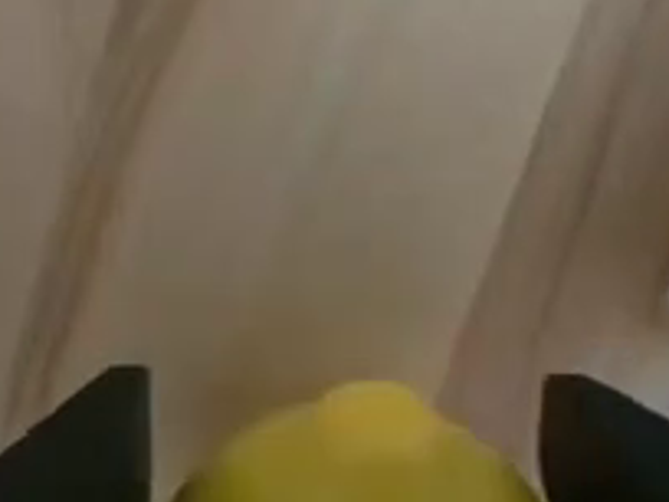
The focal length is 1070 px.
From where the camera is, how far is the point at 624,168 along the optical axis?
4.82 inches

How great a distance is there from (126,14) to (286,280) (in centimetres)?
3.3

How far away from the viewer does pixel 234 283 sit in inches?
4.54

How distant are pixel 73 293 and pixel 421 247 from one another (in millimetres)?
38

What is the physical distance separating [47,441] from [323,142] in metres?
0.045

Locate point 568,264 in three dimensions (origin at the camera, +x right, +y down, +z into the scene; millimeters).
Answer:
(27, 1, 124)

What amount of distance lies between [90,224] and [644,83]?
0.207 ft

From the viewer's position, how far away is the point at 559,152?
0.120 meters

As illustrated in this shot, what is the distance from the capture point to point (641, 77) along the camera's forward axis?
12.0 centimetres

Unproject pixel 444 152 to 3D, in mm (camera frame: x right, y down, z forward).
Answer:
(12, -11, 117)

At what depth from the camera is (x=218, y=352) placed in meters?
0.117

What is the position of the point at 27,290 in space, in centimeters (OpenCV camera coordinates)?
(-3.3, 0.4, 11.1)

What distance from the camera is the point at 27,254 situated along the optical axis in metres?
0.110

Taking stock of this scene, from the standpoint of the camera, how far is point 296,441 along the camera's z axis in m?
0.092

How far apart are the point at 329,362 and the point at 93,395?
0.031 meters

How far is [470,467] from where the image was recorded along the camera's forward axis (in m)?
0.093

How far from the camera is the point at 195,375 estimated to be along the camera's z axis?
0.117 m

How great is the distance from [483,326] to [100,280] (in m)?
0.044
